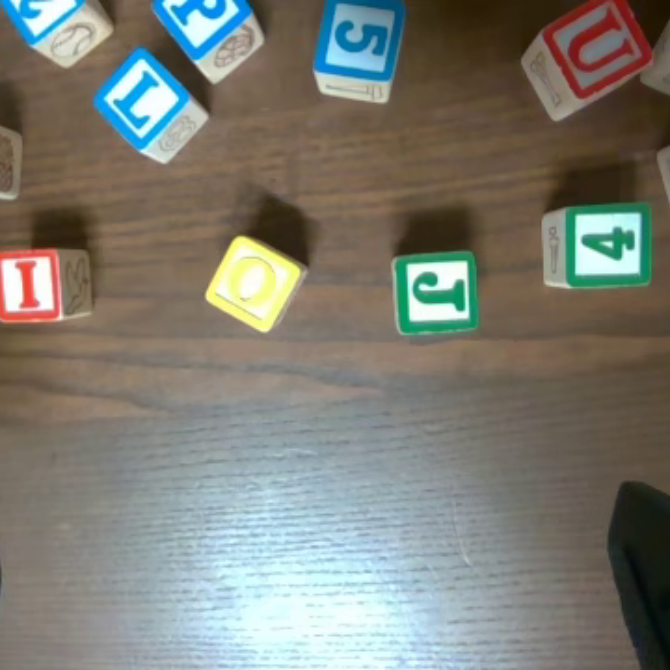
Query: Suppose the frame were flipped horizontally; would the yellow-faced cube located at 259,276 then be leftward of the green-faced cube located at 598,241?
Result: no
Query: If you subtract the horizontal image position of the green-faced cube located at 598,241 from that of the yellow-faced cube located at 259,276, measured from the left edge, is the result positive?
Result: no
